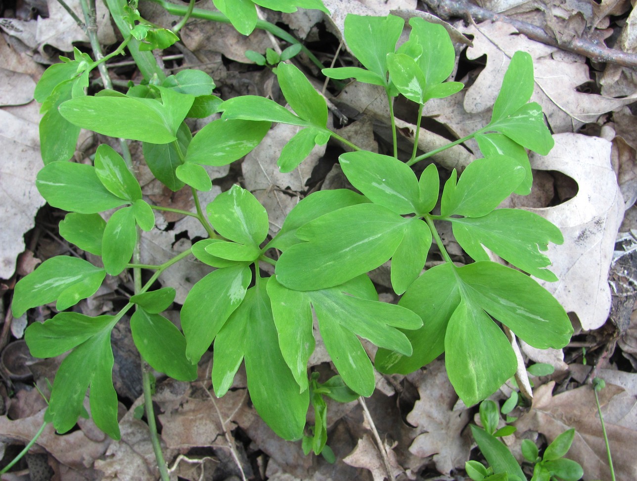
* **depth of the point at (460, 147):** 15.4 cm
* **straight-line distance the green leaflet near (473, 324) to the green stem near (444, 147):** 4.8 cm
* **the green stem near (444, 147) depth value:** 13.5 cm
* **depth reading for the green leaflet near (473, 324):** 11.8 cm
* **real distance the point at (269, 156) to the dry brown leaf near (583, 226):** 9.9 cm
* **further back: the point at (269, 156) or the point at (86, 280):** the point at (269, 156)
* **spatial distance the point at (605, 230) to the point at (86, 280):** 15.0 cm
